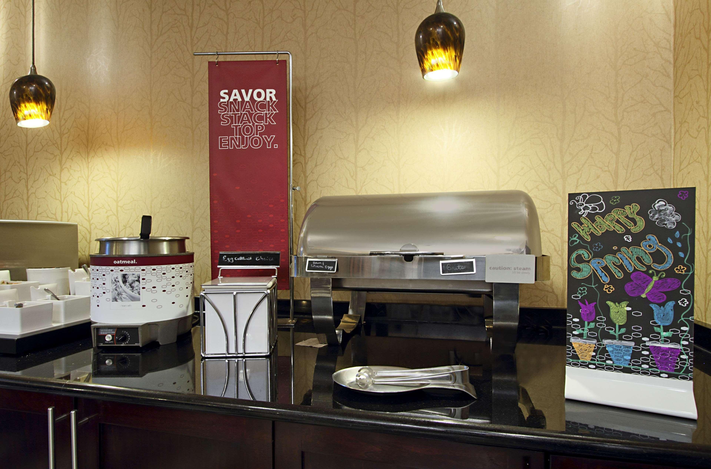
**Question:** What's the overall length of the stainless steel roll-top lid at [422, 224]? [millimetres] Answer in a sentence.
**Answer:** The longest side of the stainless steel roll-top lid at [422, 224] is approximately 554 mm.

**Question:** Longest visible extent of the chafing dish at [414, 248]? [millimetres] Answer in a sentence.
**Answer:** At its longest, the chafing dish at [414, 248] measures roughly 568 mm.

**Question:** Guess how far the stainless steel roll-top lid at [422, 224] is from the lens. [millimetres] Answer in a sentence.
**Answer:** The estimated depth of the stainless steel roll-top lid at [422, 224] from the camera is 1130 mm.

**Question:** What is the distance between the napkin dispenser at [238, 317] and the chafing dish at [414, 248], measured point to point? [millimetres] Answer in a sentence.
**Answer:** The estimated distance from the chafing dish at [414, 248] to the napkin dispenser at [238, 317] is 429 mm.

